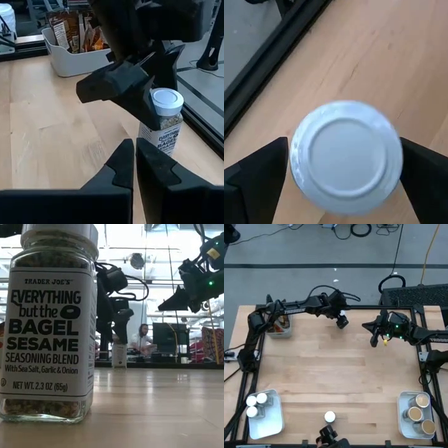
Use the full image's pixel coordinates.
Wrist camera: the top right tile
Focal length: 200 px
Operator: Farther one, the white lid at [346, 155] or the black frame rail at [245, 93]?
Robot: black frame rail
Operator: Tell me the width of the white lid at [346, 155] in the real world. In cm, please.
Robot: 4.3
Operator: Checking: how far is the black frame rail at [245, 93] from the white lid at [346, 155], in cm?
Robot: 13.0
